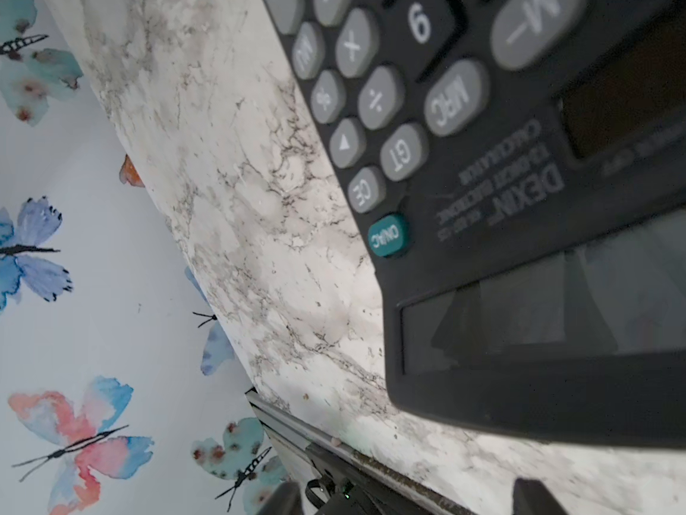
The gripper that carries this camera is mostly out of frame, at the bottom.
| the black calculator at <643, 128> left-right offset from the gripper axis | right 4cm |
